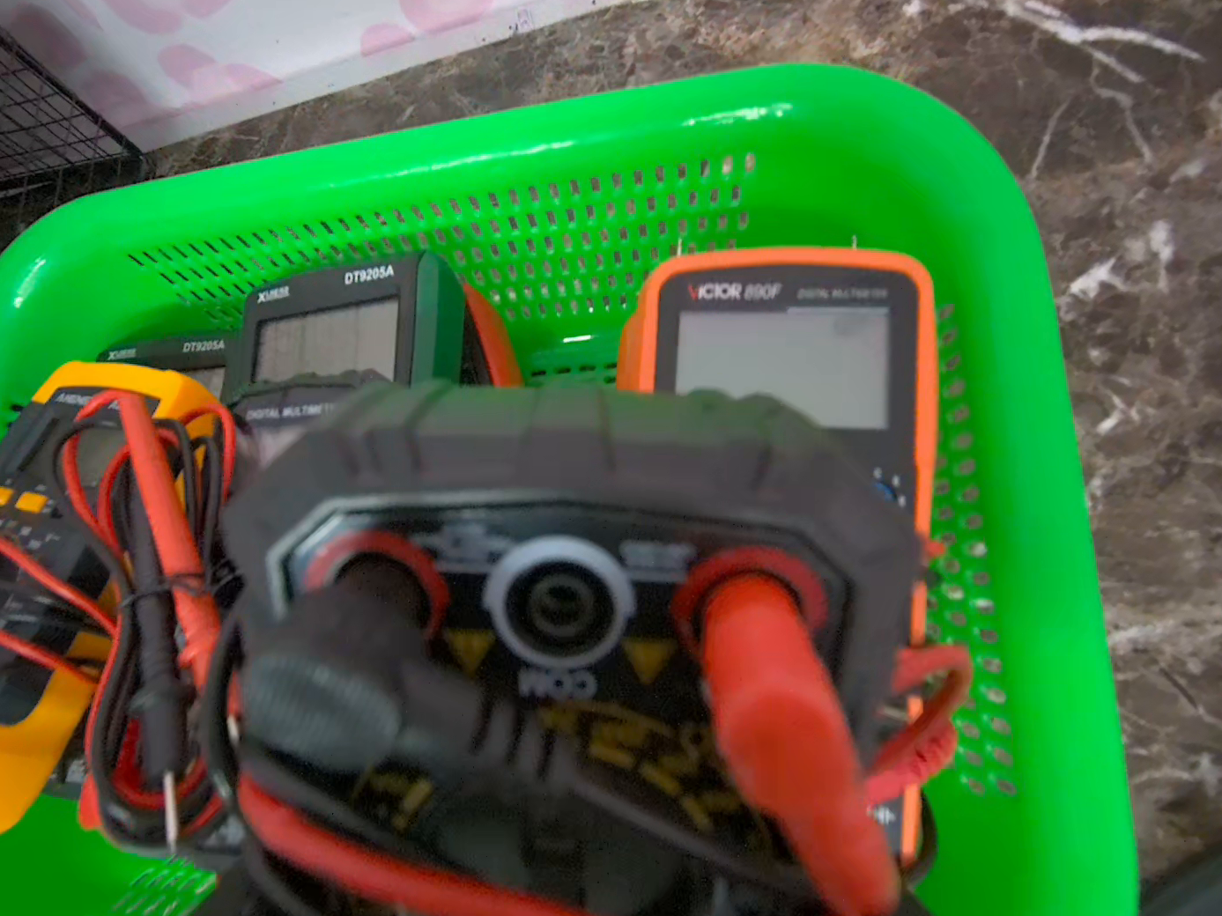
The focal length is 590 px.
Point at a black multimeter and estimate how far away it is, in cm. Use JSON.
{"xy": [387, 316], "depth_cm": 19.5}
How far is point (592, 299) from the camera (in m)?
0.25
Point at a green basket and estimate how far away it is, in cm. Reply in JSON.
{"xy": [557, 195], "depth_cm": 20.7}
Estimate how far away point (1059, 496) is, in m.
0.15
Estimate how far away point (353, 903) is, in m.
0.06
